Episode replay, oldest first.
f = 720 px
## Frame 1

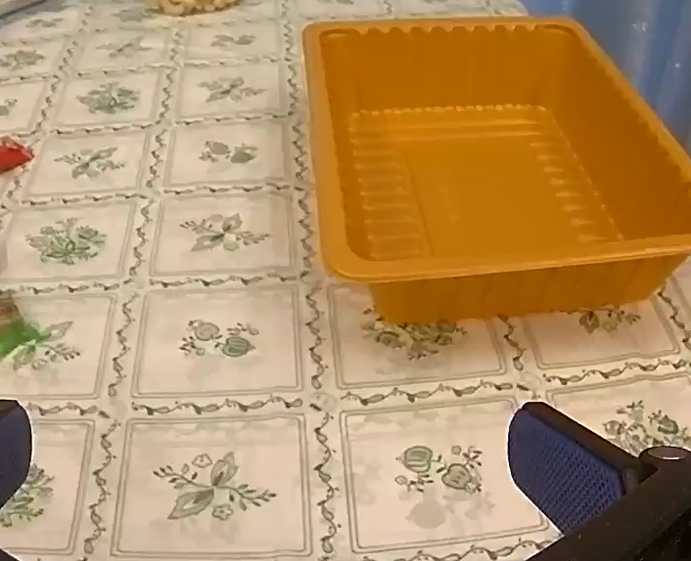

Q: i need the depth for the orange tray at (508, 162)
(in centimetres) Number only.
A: 50.0
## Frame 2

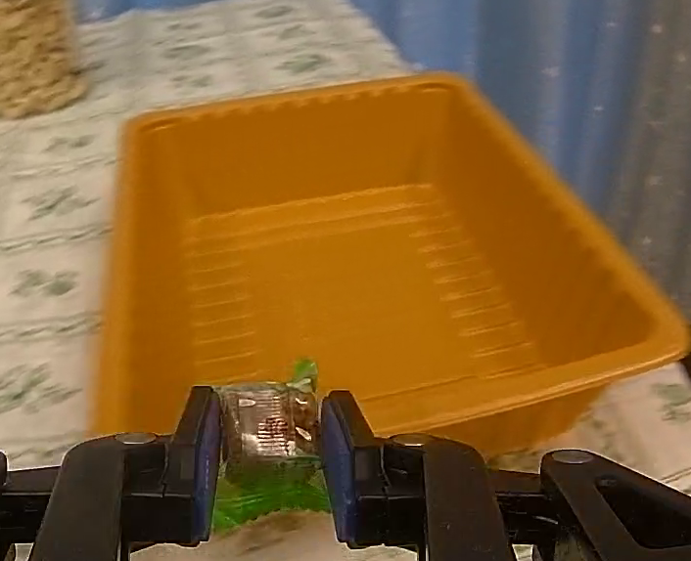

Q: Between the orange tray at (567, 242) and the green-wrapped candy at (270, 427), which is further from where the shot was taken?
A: orange tray
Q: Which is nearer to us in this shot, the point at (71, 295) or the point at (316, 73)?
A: point at (71, 295)
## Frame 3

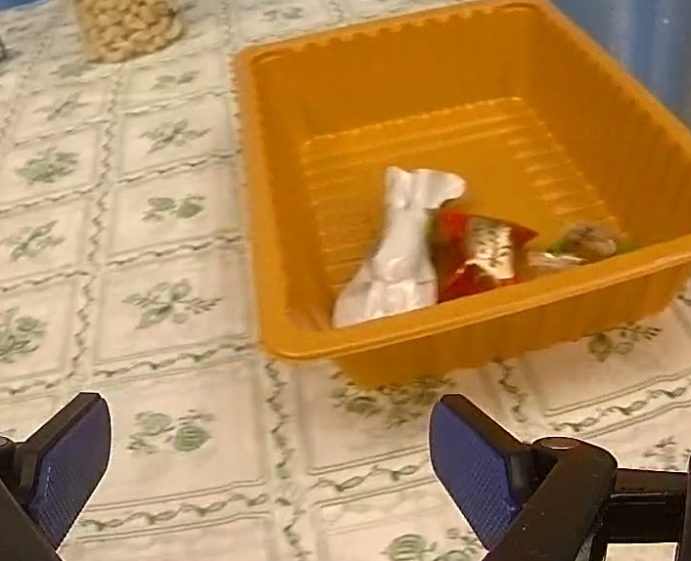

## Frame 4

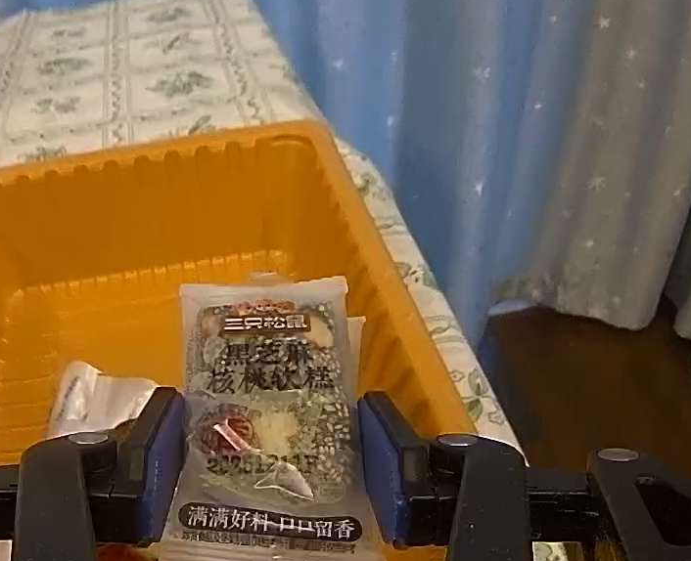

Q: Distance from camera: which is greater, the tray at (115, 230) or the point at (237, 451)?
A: tray at (115, 230)
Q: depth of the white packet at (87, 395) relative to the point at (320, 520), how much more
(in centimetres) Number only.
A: 16.0
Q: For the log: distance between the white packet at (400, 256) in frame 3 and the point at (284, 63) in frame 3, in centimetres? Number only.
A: 18.0
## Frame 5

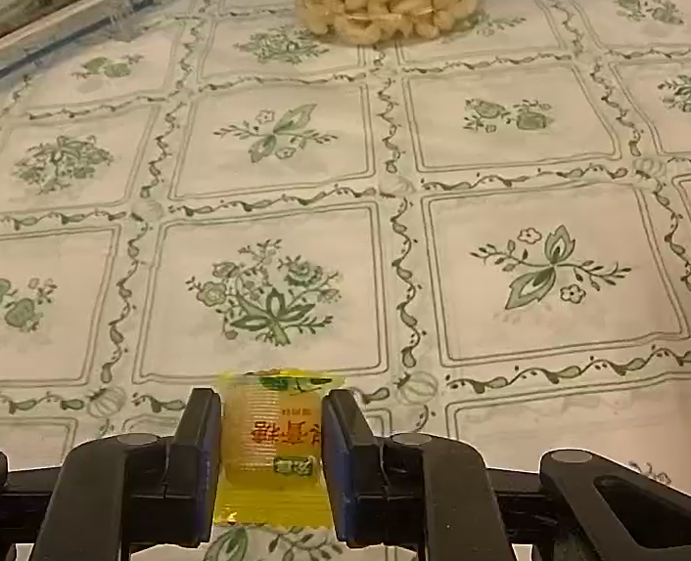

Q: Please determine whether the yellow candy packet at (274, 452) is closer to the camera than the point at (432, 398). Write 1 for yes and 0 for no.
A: 1
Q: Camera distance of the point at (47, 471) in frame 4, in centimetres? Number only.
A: 8.4
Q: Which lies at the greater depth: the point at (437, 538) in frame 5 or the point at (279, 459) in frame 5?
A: point at (279, 459) in frame 5
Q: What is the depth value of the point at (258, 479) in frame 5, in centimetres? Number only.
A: 12.5
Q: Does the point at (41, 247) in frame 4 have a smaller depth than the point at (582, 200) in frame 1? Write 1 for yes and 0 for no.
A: 1
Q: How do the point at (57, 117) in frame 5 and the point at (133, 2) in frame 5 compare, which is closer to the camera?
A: point at (57, 117) in frame 5
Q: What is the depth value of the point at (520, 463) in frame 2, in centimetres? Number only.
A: 29.4
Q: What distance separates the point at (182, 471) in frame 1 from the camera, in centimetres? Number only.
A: 32.1
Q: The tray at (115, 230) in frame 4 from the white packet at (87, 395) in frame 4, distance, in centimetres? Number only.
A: 11.8
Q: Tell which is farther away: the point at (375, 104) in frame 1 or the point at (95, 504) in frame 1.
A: point at (375, 104) in frame 1
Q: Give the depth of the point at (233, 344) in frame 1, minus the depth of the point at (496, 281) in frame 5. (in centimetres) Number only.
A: 12.9
